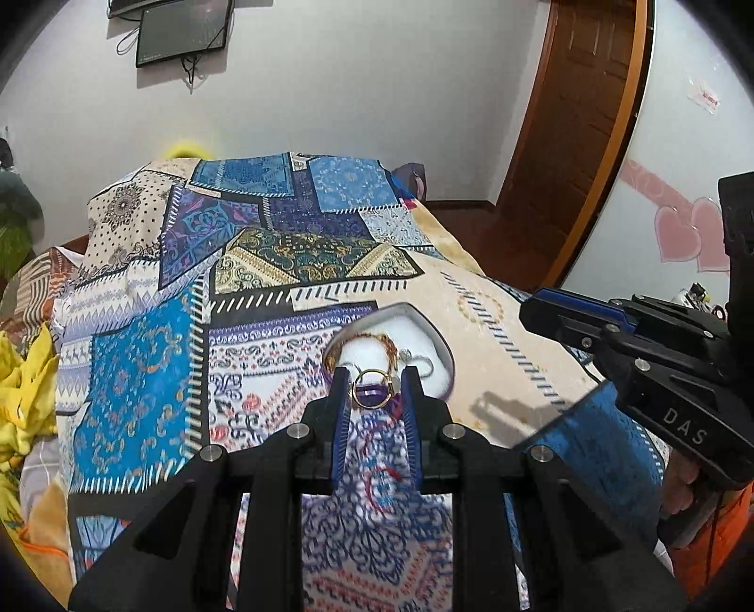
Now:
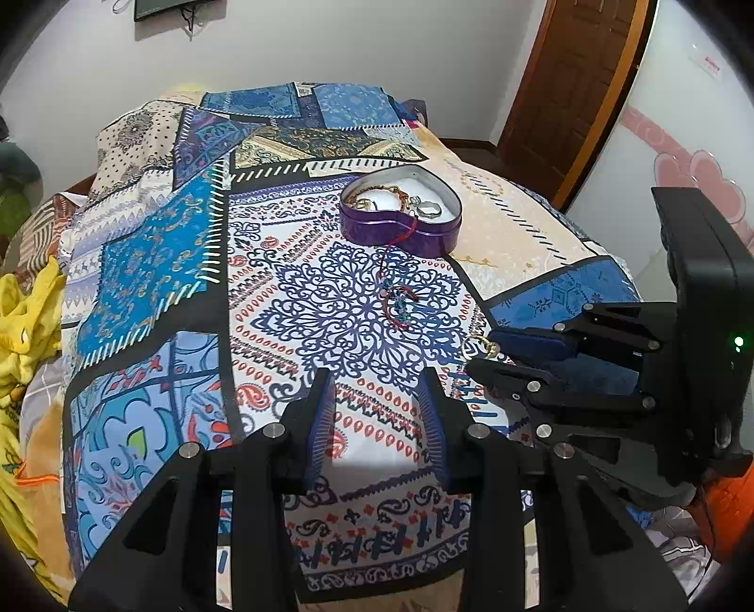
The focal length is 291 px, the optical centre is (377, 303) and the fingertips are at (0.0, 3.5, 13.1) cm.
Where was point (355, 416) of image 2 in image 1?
[336, 603]
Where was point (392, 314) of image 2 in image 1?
[375, 496]
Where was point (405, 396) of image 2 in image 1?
[380, 583]
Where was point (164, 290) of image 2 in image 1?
[152, 456]
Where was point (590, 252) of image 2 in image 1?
[591, 380]
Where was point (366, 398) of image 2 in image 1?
[346, 589]
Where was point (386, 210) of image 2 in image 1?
[372, 381]
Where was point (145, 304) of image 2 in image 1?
[135, 449]
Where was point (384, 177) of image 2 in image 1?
[372, 319]
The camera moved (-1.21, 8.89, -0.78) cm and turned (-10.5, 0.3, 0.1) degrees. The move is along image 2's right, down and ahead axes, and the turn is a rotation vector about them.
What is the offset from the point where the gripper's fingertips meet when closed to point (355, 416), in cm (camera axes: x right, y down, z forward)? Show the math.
Same point in image 1: (336, 603)
Lens distortion: too large to triangulate
Depth by eye ≈ 12.5 cm
Right of the camera ≈ -1.0 cm
Down from the camera ≈ 5.1 cm
Offset = (right, down, depth) − fingertips = (-1.0, 5.1, 12.5) − (0.0, 3.5, 13.1) = (-1.0, 1.6, -0.6) cm
If I closed now, would that point be between the fingertips? maybe
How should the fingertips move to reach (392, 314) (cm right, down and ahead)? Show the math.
Same point in image 1: (375, 496)
Lens distortion: too large to triangulate
Depth by eye ≈ 19.0 cm
Right of the camera = (x − centre x) × depth ÷ focal length = (392 − 377) × 19.0 ÷ 291 = 1.0 cm
Down from the camera = (y − centre y) × depth ÷ focal length = (314 − 303) × 19.0 ÷ 291 = 0.7 cm
Offset = (right, down, depth) − fingertips = (1.0, 0.7, 19.0) − (0.0, 3.5, 13.1) = (1.0, -2.8, 5.9) cm
If I closed now, would that point be between the fingertips? no
